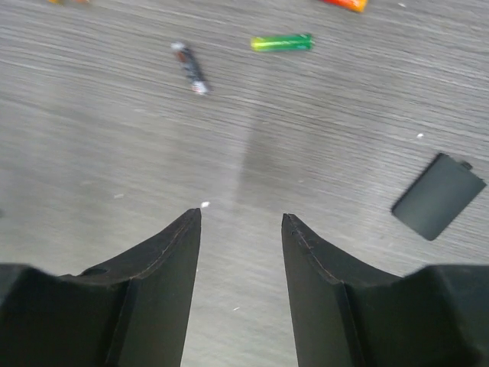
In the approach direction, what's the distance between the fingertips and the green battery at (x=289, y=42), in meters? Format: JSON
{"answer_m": 0.130}
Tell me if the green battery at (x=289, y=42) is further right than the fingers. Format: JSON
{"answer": true}
